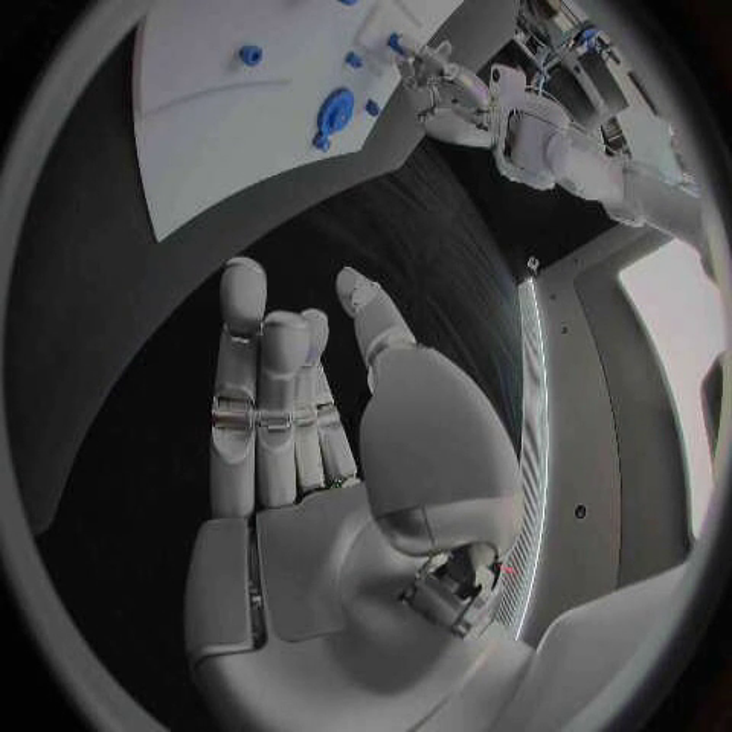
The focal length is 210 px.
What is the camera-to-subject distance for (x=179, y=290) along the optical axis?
0.205 meters

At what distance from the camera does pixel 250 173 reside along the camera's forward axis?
0.178m

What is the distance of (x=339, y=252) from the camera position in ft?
2.495

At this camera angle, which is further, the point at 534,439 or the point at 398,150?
the point at 534,439

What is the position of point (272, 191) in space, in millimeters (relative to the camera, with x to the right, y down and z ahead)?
(-130, -206, 246)

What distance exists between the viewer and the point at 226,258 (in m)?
0.266

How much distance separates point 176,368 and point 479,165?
3.156 meters

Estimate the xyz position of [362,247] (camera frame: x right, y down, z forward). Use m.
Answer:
(0.009, -0.406, 0.830)

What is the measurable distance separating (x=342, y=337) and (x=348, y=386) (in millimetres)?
131

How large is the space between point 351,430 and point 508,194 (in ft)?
9.835

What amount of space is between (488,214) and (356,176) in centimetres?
278.6

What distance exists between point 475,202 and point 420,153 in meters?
1.018

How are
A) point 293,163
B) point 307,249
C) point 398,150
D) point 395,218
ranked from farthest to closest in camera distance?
point 395,218 > point 307,249 > point 398,150 > point 293,163

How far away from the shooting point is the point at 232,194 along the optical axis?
7.32 inches

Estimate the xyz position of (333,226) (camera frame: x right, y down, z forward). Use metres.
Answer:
(-0.112, -0.468, 0.785)

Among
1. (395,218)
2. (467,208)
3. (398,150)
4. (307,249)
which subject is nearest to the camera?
(398,150)

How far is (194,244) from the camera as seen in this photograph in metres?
0.185

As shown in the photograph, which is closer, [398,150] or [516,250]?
[398,150]

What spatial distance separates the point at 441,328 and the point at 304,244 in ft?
2.243

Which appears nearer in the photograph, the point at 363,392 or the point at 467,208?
the point at 363,392

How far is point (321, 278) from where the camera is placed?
68.6cm

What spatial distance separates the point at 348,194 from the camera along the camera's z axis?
35.17 inches

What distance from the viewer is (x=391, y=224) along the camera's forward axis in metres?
0.993
